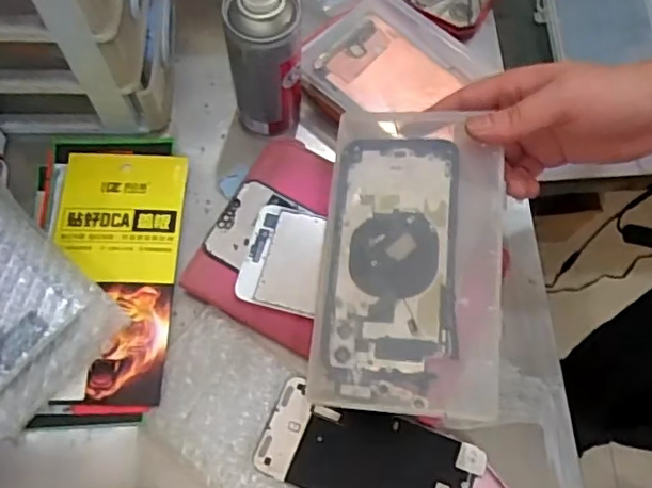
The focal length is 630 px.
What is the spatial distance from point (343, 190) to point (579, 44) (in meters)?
0.34

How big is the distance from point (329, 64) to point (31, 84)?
0.21 meters

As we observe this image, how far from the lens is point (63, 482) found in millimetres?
428

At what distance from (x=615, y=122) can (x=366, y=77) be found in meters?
0.20

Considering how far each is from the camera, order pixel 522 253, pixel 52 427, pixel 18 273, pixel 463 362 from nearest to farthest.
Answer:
1. pixel 463 362
2. pixel 18 273
3. pixel 52 427
4. pixel 522 253

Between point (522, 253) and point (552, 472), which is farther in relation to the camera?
point (522, 253)

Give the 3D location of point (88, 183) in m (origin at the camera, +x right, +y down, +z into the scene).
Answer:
(-0.181, -0.046, 0.485)

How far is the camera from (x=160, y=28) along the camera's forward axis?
0.49 metres

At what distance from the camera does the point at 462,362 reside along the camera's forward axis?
1.165 feet

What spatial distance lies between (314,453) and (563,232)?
3.292ft

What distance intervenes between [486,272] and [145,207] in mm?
258

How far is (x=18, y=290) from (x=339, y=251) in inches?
7.70

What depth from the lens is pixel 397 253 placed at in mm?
381

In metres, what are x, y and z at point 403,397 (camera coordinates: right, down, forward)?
(0.044, 0.087, 0.363)

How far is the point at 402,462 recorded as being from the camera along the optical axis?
16.52 inches

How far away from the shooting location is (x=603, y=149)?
0.39 meters

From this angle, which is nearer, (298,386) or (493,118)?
(493,118)

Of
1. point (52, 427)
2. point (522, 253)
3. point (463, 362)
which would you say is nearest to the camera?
point (463, 362)

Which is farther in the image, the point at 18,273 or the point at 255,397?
the point at 255,397

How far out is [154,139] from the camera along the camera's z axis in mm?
501

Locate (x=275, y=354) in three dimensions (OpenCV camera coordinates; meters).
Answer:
(-0.035, 0.078, 0.455)

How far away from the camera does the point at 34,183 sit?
1.608 ft

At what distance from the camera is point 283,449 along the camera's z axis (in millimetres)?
425
